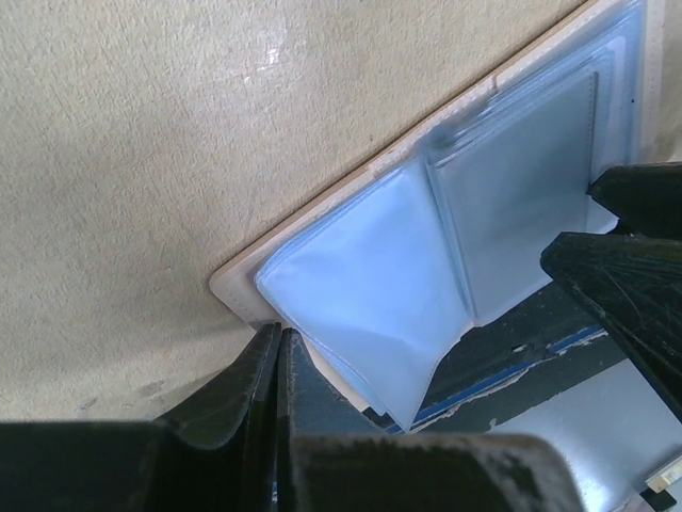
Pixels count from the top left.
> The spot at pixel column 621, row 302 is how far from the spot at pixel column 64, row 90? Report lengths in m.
0.148
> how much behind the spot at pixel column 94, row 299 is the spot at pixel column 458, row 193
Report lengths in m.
0.032
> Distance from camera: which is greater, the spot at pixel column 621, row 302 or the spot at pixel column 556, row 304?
spot at pixel column 556, row 304
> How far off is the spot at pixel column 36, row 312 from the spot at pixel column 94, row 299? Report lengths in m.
0.015
